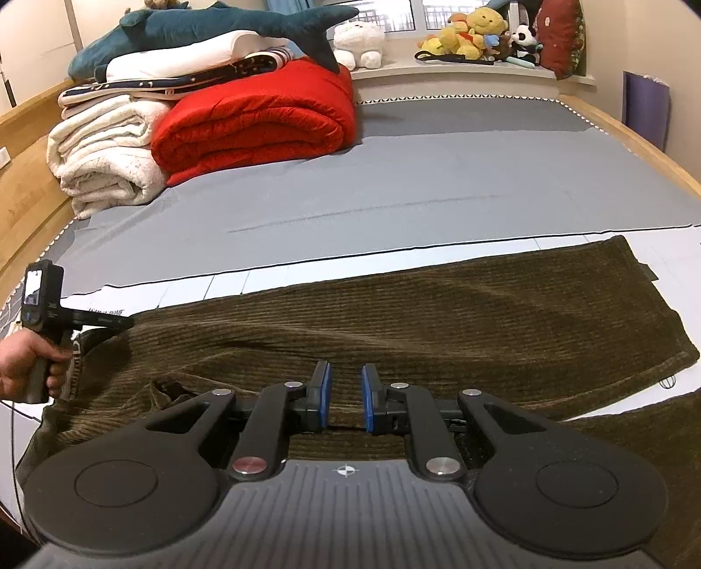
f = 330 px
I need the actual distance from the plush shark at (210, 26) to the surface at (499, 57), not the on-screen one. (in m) 1.201 metres.
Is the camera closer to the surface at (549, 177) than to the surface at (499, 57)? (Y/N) Y.
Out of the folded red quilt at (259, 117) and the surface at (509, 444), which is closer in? The surface at (509, 444).
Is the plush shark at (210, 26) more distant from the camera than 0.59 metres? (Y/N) Y.
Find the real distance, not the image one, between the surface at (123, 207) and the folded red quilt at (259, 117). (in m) 0.615 metres.
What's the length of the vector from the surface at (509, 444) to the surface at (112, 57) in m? 1.508 metres.
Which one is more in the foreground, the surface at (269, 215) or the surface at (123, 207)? The surface at (269, 215).
